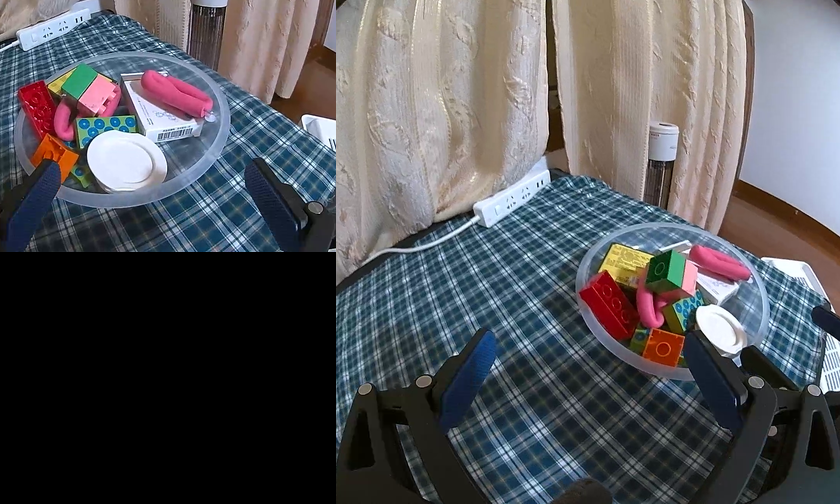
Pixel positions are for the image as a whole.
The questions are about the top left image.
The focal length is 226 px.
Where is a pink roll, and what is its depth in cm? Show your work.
Location: (176, 93)
Opposite edges: (141, 77), (211, 110)
Size in the image = √((211 - 141)² + (110 - 77)²) = 77 px
Real size ≈ 7.8 cm
Distance from the camera = focal length · real size / size in the image = 226 · 7.8 / 77 = 22.9 cm
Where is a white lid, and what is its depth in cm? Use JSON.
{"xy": [127, 161], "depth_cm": 17.9}
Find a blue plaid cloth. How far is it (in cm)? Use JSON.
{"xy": [153, 240], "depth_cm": 14.7}
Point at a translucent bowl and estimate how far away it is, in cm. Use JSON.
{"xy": [220, 130], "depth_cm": 19.3}
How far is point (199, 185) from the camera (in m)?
0.19
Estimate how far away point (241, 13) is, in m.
0.77
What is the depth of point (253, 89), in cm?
122.9
